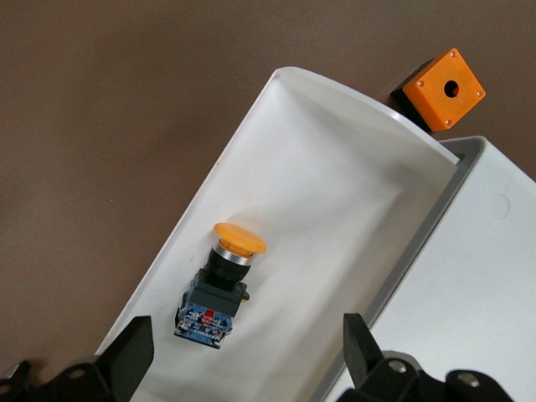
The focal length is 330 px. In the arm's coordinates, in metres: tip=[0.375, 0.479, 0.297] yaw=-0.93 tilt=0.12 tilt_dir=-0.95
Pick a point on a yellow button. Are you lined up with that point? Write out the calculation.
Yellow button: at (239, 240)
Where the gripper would land: (243, 281)
Offset right in the picture ≈ -0.002 m
Offset up in the picture ≈ 0.029 m
Picture right, in the arm's axes = (cos(yaw), sin(yaw)) = (cos(-0.93), sin(-0.93)) = (0.598, -0.802)
Picture up, in the arm's axes = (-sin(yaw), cos(yaw)) = (0.802, 0.598)
Move = offset right × picture right + offset up × picture up = -0.002 × (0.598, -0.802) + 0.029 × (0.802, 0.598) = (0.022, 0.019) m
Goal = tip + move = (0.375, 0.479) + (0.022, 0.019) = (0.397, 0.498) m
Distance to move = √(0.022² + 0.019²) = 0.029 m
Lined up (within 0.02 m)? 0.029 ≥ 0.02, so no
